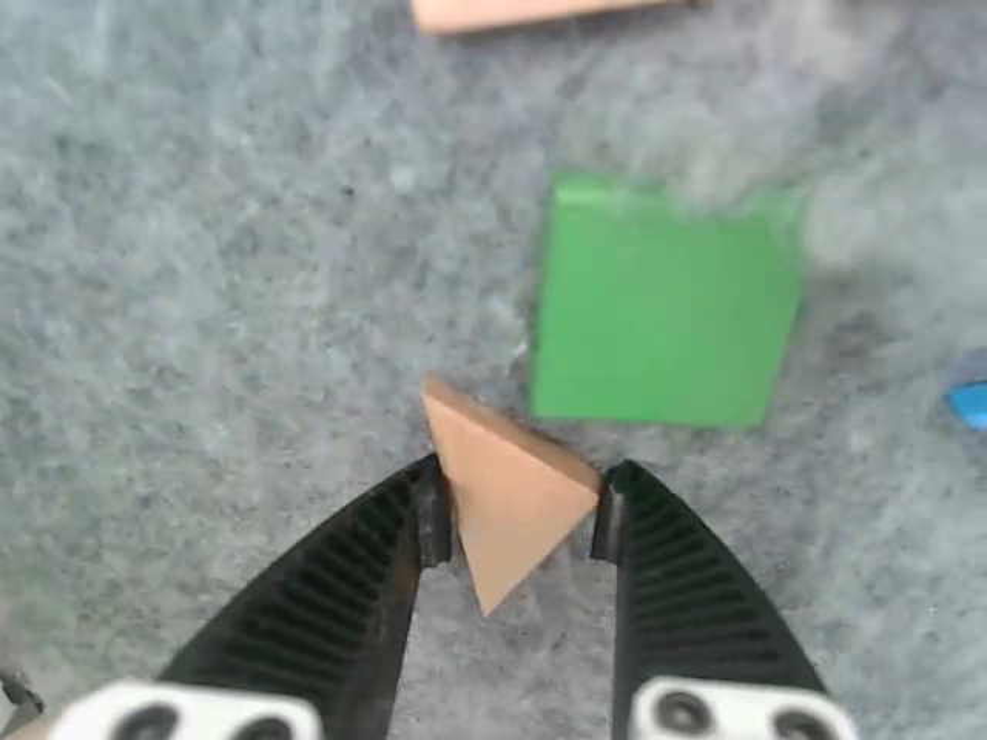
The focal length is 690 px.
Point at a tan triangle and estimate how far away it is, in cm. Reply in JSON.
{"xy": [522, 489], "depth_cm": 11.1}
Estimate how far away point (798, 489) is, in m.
0.122
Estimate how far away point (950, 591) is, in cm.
13.2
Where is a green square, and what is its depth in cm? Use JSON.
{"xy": [670, 301], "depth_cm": 9.7}
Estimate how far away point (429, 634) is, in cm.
13.6
